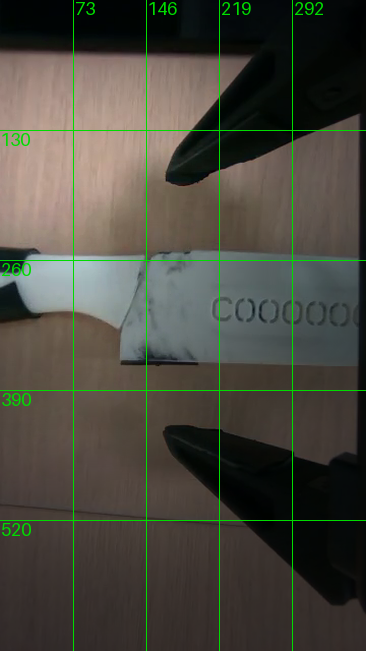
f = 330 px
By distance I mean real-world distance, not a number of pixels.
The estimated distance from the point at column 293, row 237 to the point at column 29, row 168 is 12 centimetres.
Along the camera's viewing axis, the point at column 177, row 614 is 15 centimetres out.
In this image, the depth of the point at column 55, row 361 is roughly 14 centimetres.
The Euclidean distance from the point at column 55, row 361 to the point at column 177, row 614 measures 13 centimetres.
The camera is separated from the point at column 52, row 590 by 14 centimetres.
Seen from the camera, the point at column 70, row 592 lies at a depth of 14 centimetres.
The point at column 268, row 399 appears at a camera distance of 15 centimetres.
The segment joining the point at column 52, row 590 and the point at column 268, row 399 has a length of 13 centimetres.
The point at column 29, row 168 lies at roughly 14 centimetres from the camera.
